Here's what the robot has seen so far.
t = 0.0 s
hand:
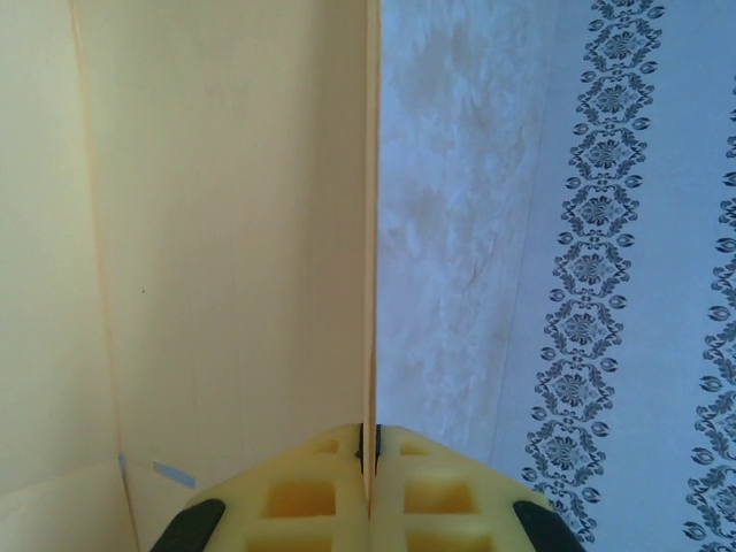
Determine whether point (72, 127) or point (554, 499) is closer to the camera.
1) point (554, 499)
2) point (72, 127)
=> 2
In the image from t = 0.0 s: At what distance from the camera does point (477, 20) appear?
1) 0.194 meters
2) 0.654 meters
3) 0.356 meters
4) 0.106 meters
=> 3
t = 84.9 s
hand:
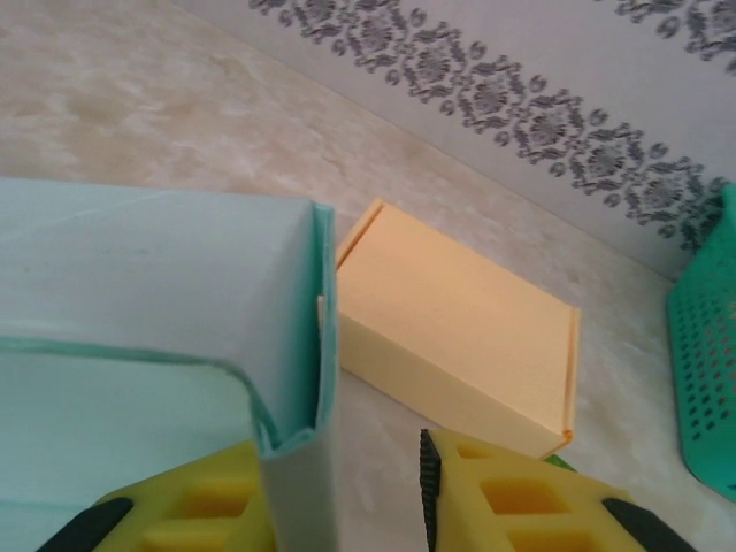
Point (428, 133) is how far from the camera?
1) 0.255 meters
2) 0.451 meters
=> 2
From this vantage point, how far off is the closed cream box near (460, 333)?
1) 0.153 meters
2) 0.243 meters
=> 2
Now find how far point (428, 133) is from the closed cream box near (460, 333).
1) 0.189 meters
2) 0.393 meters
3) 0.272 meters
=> 3
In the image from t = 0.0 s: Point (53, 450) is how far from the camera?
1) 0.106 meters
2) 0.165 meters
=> 2
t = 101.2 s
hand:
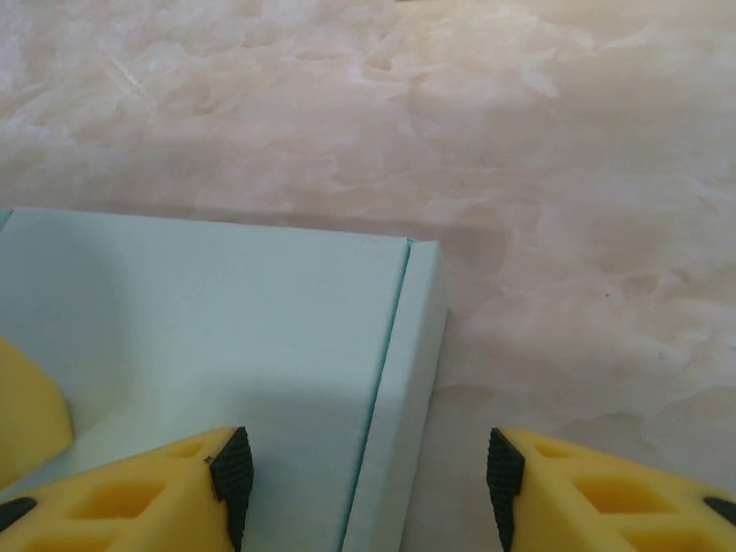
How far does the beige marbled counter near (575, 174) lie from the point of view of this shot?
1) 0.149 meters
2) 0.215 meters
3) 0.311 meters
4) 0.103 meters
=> 1
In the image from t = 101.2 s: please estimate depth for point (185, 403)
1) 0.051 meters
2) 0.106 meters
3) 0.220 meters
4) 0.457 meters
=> 2
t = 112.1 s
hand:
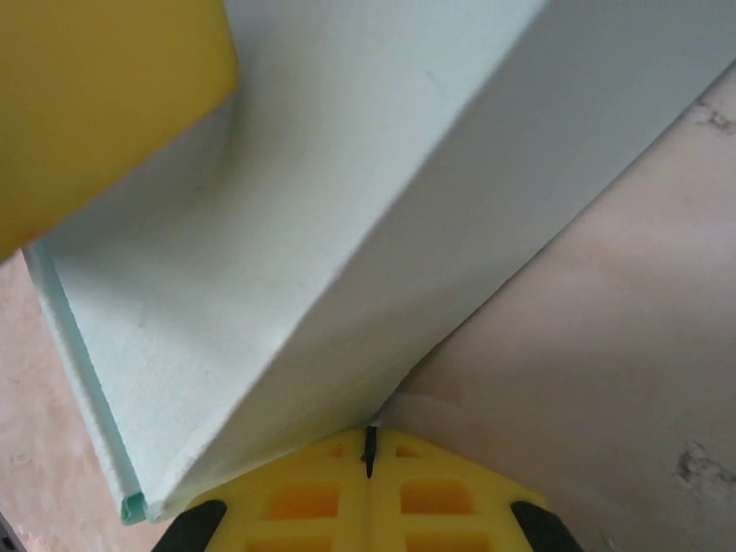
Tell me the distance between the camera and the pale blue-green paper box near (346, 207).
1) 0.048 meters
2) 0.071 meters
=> 1
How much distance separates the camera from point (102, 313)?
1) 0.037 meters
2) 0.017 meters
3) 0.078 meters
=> 3
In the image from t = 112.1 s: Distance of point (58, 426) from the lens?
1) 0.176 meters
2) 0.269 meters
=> 1
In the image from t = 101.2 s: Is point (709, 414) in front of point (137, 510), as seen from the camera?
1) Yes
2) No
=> 2
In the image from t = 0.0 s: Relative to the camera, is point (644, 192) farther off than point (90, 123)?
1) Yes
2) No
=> 1
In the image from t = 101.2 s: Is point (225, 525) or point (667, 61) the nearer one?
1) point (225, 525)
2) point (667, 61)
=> 1
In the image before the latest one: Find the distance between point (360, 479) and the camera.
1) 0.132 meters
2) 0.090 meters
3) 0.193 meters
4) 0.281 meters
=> 2
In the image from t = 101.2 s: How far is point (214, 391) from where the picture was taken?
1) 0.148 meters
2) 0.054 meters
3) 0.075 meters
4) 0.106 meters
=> 4
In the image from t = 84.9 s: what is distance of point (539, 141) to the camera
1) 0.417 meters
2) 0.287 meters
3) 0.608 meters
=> 1
